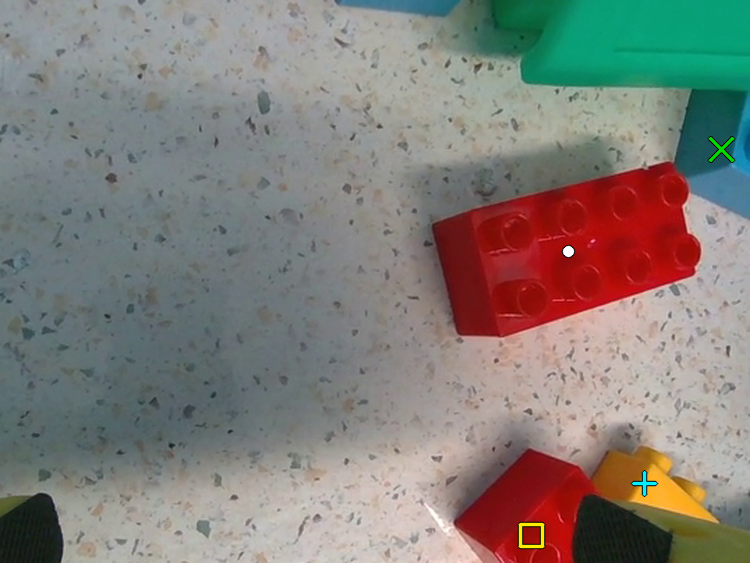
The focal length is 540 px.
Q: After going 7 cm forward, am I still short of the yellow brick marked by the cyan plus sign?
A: no
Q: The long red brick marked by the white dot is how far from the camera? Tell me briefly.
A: 13.4 cm, roughly.
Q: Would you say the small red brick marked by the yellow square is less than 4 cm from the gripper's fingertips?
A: no
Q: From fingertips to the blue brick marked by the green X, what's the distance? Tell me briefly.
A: approx 15.5 cm
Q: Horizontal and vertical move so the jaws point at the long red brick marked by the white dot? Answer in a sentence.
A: You'd go 6.2 cm right and 2.9 cm up.
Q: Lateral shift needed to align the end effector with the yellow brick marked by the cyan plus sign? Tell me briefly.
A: 9.0 cm right, approximately.
